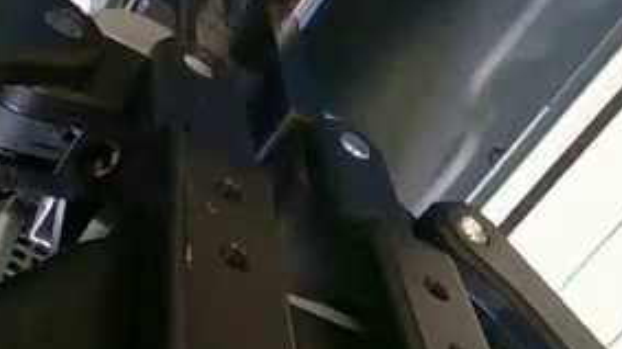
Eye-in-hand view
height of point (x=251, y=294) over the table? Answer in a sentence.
It's 23.1 cm up.
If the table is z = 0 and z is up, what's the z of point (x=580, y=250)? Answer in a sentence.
Its height is 0.0 cm.
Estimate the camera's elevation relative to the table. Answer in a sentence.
It's 29.5 cm up.
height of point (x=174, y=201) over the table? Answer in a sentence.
Its height is 22.1 cm.
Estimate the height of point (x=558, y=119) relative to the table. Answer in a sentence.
Its height is 15.6 cm.
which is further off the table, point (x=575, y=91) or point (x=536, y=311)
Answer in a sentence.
It's point (x=536, y=311).
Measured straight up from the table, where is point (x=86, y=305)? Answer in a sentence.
It's 23.1 cm up.
